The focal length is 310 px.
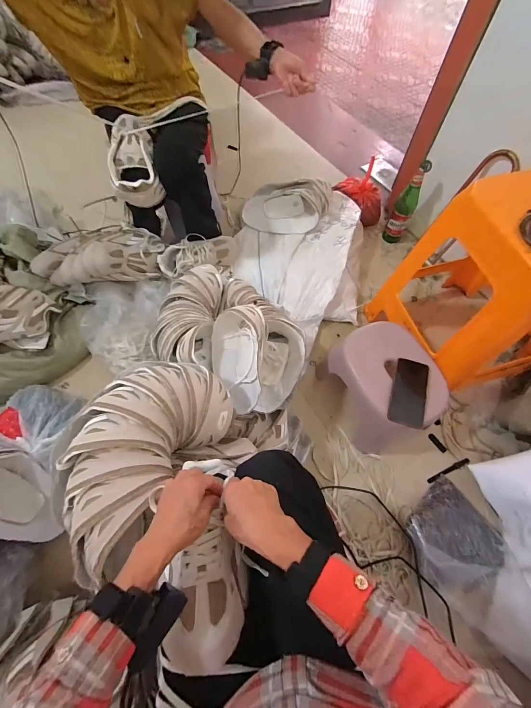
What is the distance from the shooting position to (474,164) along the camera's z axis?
926 mm

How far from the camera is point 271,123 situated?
1373mm

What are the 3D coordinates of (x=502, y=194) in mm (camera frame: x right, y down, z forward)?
(610, -410, 791)

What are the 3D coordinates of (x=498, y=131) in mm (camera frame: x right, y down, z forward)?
(654, -622, 861)

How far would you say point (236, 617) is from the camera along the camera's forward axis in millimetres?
379

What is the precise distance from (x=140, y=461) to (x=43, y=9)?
110.6cm

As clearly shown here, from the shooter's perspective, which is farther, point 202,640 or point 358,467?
point 358,467

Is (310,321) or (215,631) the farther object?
(310,321)

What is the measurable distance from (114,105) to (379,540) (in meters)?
1.430

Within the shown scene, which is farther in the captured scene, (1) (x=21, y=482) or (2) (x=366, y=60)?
(2) (x=366, y=60)

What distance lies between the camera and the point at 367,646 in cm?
28.6

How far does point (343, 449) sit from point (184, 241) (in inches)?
32.15

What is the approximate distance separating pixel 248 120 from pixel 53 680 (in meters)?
1.737

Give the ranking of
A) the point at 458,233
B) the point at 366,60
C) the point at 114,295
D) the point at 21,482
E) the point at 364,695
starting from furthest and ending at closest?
1. the point at 366,60
2. the point at 114,295
3. the point at 21,482
4. the point at 458,233
5. the point at 364,695

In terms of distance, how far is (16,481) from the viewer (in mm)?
765

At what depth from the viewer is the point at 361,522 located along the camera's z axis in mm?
778

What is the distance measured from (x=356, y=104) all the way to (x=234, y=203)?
3.240ft

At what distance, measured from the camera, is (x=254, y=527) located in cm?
36.0

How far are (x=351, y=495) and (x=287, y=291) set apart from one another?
62.7 centimetres

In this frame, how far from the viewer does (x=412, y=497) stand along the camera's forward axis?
80.2 centimetres

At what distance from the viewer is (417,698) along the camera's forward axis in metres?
0.259

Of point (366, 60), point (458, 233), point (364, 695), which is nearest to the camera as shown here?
point (364, 695)

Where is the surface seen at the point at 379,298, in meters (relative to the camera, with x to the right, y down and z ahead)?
(0.360, -0.174, 0.973)
